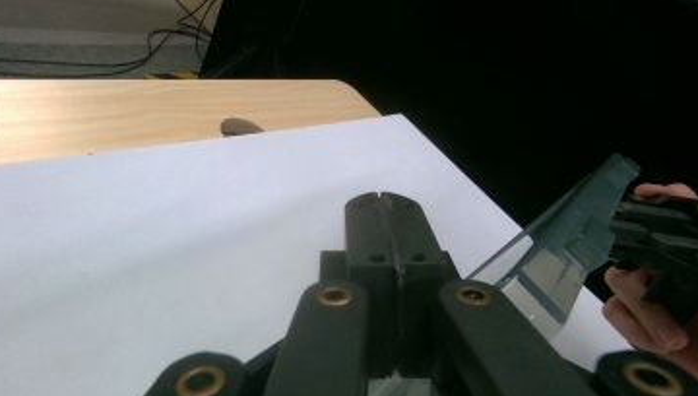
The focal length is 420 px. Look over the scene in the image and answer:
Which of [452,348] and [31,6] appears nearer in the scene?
[452,348]

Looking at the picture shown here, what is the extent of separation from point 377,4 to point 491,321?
44.65 inches

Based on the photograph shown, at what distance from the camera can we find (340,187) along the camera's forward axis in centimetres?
37.6

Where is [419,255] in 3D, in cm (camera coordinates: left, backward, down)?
(-1.4, -8.2, 1.1)

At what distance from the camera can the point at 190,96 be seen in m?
0.395

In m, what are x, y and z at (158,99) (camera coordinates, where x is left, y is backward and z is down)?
(0.168, -0.366, -0.086)

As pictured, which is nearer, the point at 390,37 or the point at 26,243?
the point at 26,243

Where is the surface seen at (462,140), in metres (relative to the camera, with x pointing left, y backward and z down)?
(-0.265, -0.995, -0.134)

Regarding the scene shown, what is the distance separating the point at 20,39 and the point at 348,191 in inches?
54.43

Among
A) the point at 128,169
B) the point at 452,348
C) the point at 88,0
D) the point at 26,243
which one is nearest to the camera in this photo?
the point at 452,348

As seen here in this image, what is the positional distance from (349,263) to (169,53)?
1.714 meters

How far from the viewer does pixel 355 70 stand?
1.156 m

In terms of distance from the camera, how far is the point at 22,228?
0.677 ft

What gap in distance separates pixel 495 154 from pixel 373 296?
36.92 inches

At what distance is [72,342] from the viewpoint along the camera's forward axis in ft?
0.600

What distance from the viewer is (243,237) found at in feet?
0.911

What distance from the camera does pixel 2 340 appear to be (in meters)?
0.170

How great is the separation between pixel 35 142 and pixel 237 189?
13.4 centimetres

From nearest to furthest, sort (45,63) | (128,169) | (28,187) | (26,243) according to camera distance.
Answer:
1. (26,243)
2. (28,187)
3. (128,169)
4. (45,63)

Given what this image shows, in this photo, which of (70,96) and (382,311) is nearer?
(382,311)

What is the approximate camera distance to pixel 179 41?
1640 mm

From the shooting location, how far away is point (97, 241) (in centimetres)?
22.2

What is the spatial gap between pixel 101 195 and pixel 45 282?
0.065m
